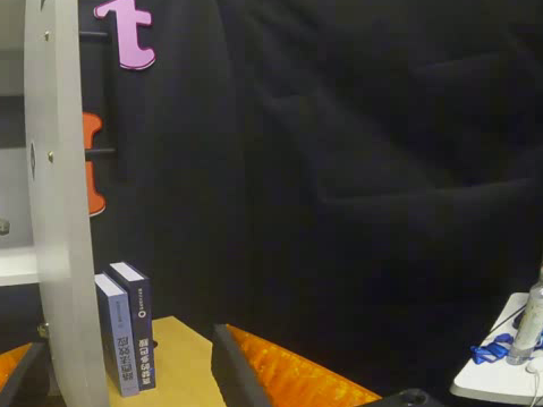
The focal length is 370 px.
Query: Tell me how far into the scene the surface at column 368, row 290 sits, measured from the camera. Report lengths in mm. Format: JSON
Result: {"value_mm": 1069}
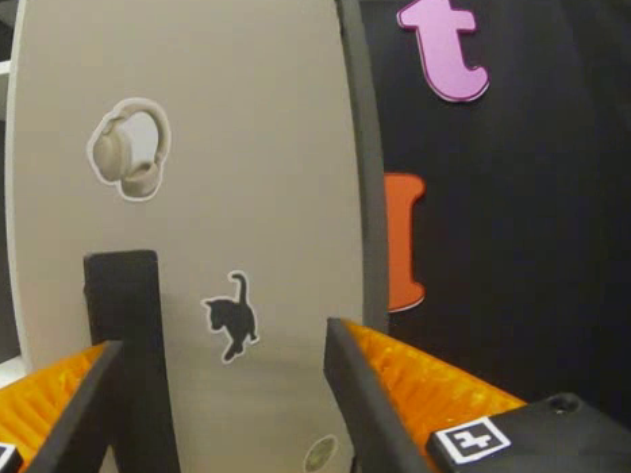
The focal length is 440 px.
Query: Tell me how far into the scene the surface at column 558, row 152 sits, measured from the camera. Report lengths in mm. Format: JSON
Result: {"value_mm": 863}
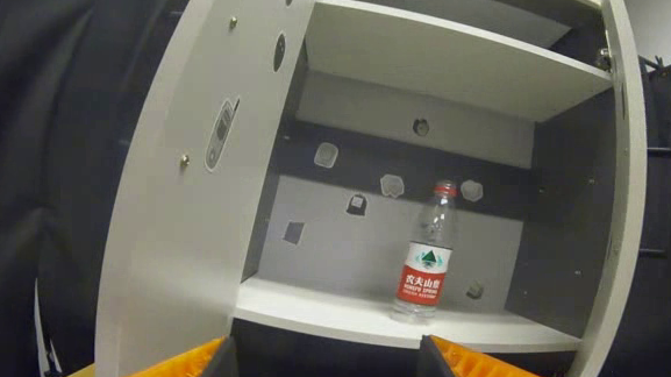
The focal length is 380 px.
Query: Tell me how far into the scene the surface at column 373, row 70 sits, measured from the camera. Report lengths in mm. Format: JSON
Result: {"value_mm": 622}
